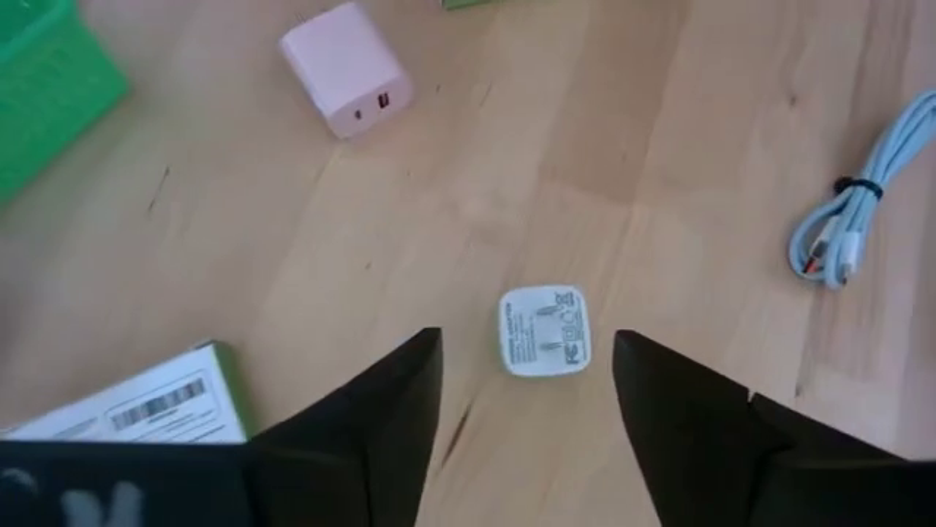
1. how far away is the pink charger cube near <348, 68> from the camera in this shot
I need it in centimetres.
About 20.2 cm.
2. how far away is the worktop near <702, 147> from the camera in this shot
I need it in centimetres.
About 23.3 cm.
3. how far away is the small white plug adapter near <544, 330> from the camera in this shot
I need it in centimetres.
About 17.2 cm.
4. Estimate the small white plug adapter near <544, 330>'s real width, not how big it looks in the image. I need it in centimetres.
Somewhere near 3.3 cm.
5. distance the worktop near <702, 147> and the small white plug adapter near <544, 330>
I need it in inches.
Looks like 5.3 in.
